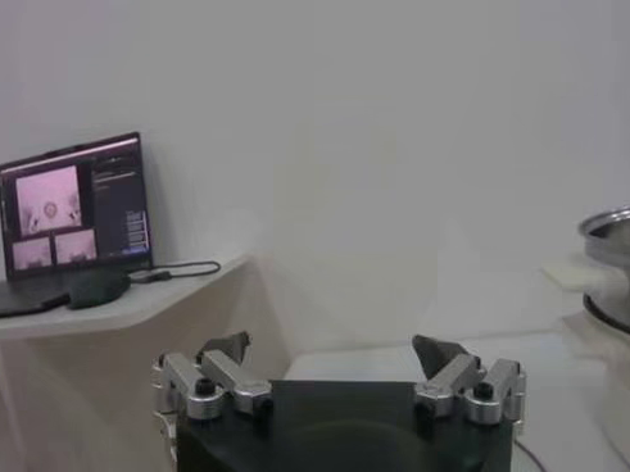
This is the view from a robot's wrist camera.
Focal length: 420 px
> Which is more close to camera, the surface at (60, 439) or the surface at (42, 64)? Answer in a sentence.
Between the surface at (60, 439) and the surface at (42, 64), the lens is nearest to the surface at (42, 64).
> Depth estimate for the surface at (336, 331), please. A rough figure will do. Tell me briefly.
The depth of the surface at (336, 331) is 773 mm.
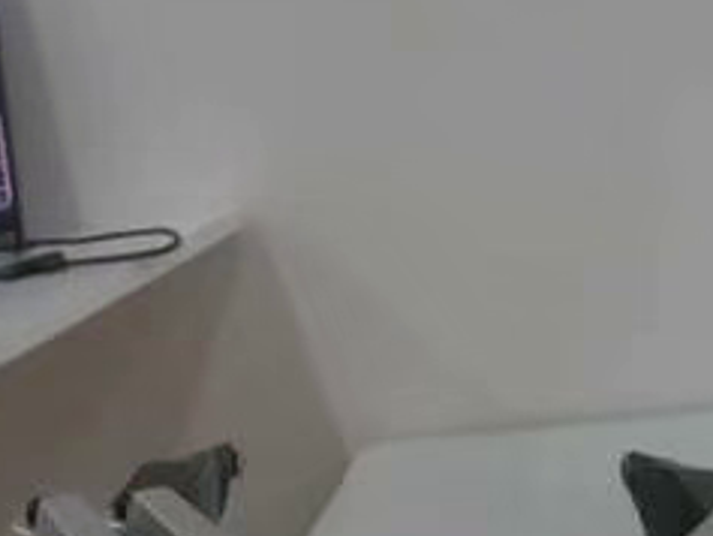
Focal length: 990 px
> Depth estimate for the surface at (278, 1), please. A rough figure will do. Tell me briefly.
The depth of the surface at (278, 1) is 756 mm.
